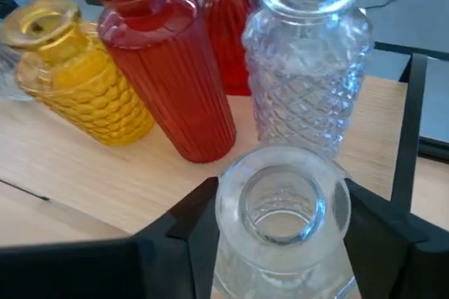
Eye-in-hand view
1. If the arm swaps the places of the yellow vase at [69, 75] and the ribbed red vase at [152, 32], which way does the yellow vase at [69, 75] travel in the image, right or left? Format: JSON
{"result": "right"}
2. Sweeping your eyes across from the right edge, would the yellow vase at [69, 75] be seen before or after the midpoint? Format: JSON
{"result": "after"}
